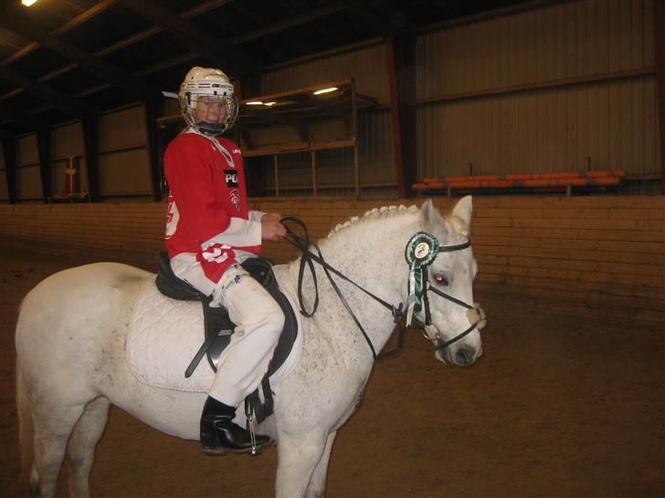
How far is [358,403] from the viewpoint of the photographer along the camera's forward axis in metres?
2.65

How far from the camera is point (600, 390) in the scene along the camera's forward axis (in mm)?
4891

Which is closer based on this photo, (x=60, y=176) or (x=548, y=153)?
(x=548, y=153)

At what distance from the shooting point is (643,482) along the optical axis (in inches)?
133

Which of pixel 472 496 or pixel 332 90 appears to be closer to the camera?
pixel 472 496

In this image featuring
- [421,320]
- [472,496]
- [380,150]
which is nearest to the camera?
[421,320]

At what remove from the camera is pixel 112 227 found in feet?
50.4

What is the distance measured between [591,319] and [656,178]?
3.69 meters

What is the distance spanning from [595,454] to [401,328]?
2.31 m

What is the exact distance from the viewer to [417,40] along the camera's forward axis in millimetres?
11625

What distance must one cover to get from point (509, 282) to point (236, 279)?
647 cm

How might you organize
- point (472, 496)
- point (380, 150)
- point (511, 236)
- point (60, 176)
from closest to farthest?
point (472, 496) < point (511, 236) < point (380, 150) < point (60, 176)

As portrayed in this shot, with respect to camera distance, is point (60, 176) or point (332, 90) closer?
point (332, 90)

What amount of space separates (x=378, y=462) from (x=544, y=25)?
935 cm

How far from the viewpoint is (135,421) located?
4.58 meters

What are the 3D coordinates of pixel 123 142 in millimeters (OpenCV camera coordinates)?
(-8372, -4268, 19969)

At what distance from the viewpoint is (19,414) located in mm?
3018

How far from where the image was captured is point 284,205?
1168 centimetres

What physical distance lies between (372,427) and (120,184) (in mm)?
18650

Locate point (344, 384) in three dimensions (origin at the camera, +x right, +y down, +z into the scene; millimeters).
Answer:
(59, 651, 2391)

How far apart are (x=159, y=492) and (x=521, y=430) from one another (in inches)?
113

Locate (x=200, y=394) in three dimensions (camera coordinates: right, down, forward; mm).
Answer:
(-640, 706, 2414)

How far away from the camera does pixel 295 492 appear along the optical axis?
228 centimetres
